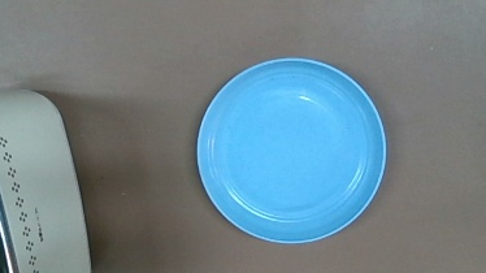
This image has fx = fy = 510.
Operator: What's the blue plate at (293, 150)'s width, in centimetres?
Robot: 20.0 centimetres
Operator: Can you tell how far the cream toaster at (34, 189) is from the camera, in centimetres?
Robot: 46.1 centimetres
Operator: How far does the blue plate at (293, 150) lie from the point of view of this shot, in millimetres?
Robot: 548 millimetres
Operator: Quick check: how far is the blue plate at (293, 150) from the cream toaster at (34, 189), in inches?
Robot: 10.4 inches
